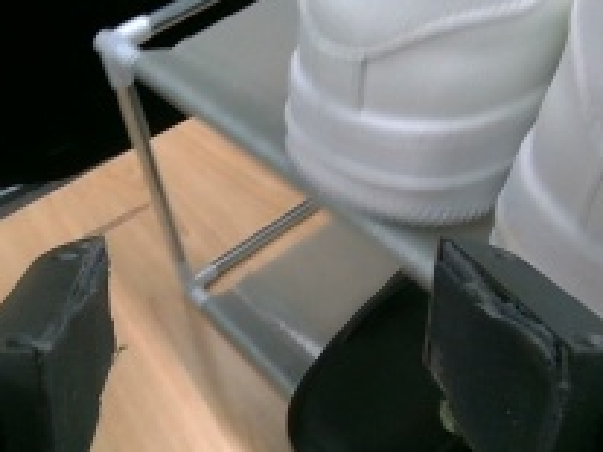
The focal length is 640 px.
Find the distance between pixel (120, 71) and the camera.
~0.31 metres.
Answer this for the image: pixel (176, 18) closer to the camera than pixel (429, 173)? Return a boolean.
False
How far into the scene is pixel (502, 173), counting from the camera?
~0.19 metres.
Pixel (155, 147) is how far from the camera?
~0.56 metres.
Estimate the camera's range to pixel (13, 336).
~0.07 metres.
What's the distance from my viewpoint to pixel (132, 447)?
~0.37 metres.
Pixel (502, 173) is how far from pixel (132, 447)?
~0.28 metres.
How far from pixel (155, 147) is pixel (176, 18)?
~0.25 metres.
